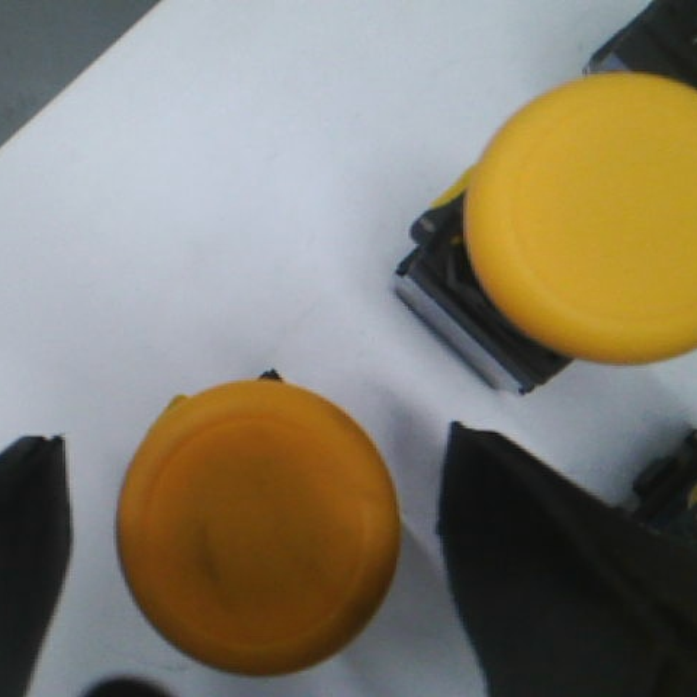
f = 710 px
Is the yellow button's width under 9 cm? Write 1 for yes and 0 for no.

1

How far is the yellow button seen at (259, 524) located from the white counter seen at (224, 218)?

Roughly 9.6 cm.

